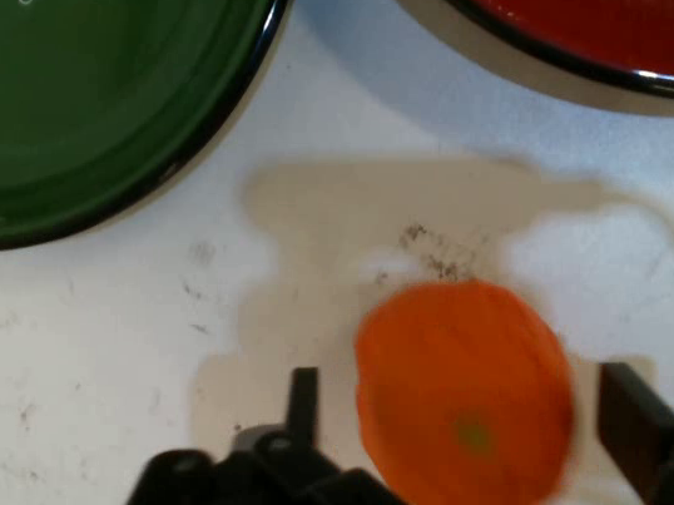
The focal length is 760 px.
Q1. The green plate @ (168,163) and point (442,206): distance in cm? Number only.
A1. 8.6

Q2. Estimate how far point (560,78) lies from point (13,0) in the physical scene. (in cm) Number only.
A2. 18.1

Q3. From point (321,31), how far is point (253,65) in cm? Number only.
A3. 3.2

